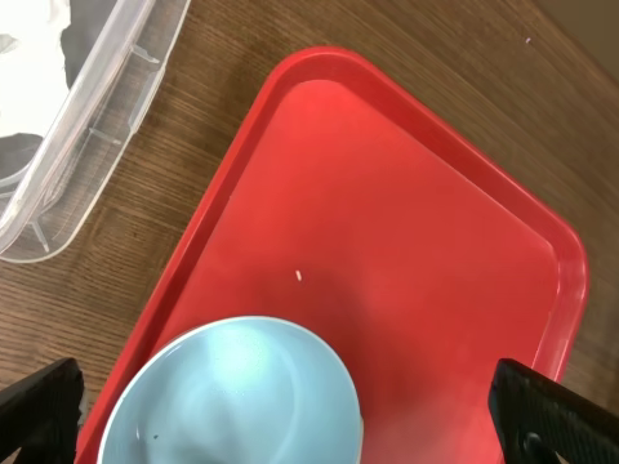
Operator: Would you say the bowl at <216, 387> lies more than 16 in from where the camera is?
A: No
B: Yes
Robot: A
Operator: How far away from the viewer does point <35, 34> sit?
A: 6.6 in
B: 12.3 in
Robot: A
Operator: From where the camera stands, is point <44, 286> or point <406, 154> closer?
A: point <44, 286>
B: point <406, 154>
Robot: A
Operator: Give me the range from the camera to point <475, 315>.
A: 12.1 in
B: 18.1 in
Robot: A
Operator: Which of these is closer to the viewer: point <426, 429> or point <244, 97>?
A: point <426, 429>
B: point <244, 97>
Robot: B
Operator: what is distance between point <35, 34> and the bowl at <216, 387>
A: 7.4 in
B: 15.0 in
C: 3.6 in
Robot: A
Operator: Please tell me the depth of point <497, 201> as seen from the camera.
A: 27.2 in
B: 12.5 in
C: 59.0 in
D: 5.8 in
Robot: B
